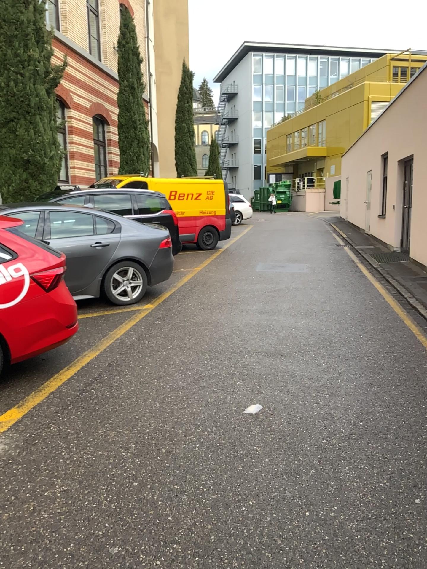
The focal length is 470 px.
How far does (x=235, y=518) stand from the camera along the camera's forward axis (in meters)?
2.29

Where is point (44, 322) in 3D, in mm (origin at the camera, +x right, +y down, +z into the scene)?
(-1352, 354, 3818)

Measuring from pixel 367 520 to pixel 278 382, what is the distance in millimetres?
1659

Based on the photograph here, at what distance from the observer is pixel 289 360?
14.4 feet

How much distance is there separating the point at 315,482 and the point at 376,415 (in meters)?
0.97

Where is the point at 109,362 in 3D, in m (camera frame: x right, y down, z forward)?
(-0.95, 0.77, 4.35)

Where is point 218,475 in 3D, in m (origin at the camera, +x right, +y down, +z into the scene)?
(0.03, 1.09, 2.62)

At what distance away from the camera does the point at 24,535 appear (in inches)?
85.8

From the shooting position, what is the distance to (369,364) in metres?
4.23

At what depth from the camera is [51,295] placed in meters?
3.88

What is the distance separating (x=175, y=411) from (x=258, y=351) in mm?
1433

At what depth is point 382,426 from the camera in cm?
318

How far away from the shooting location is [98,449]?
9.51ft

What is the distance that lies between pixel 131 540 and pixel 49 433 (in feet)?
3.83

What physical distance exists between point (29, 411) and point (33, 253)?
125cm

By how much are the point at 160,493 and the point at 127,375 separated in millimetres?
1659

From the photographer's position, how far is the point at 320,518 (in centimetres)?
230

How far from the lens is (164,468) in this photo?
2.69 m
